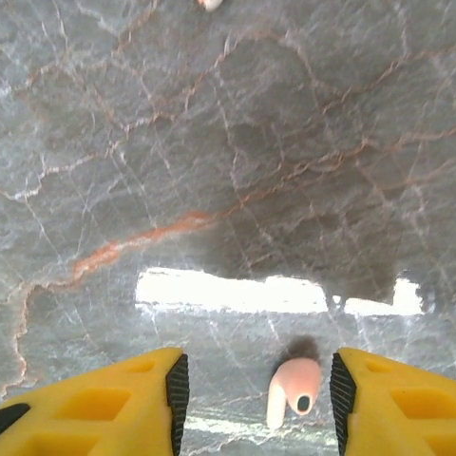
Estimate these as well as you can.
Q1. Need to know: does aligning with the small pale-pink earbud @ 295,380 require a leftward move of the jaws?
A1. No

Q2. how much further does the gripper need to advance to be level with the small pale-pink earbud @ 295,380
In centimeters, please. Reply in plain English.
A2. 1.3 centimetres ahead.

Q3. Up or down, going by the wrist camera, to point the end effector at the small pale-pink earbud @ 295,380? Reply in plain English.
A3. I'd say down.

